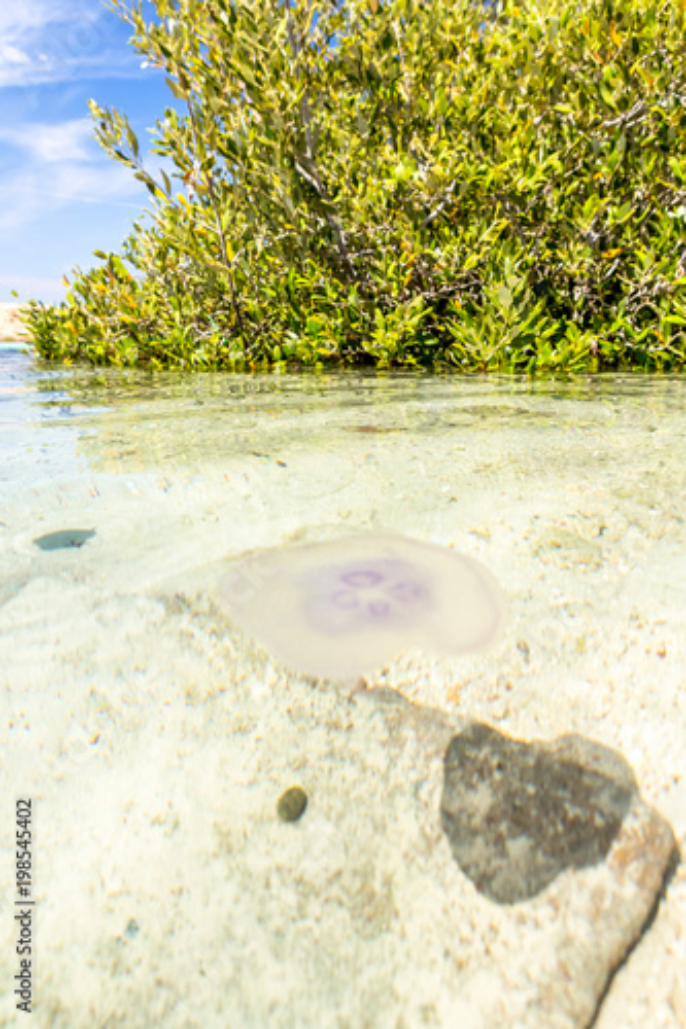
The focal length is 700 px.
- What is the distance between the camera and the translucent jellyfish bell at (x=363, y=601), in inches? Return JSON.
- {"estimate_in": 20.8}
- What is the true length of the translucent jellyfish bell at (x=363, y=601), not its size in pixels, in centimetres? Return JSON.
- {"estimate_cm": 21.0}
